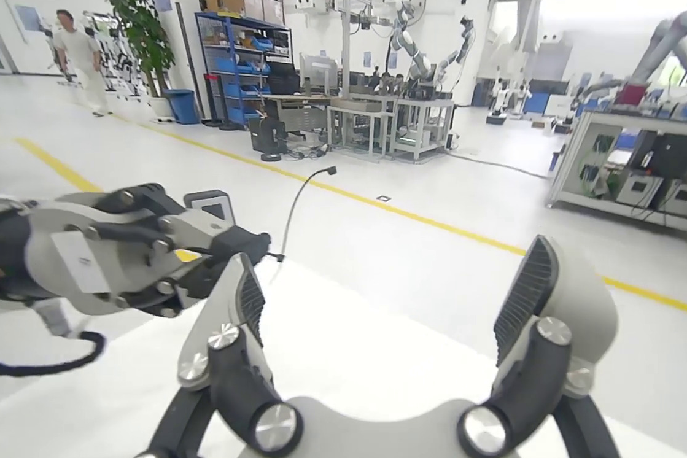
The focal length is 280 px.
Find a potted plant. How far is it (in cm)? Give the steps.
Position in the image: (136, 13)
Endpoints: (134, 52), (167, 38)
Span in pixels = sqrt((167 - 134)^2 + (52 - 38)^2) = 36 px
Real span ≈ 50.7 cm
Distance from the camera = focal length * real span / span in pixels = 280 * 50.7 / 36 = 394.3 cm
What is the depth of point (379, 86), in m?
3.970
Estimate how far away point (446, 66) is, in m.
3.926
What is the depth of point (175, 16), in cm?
385.5
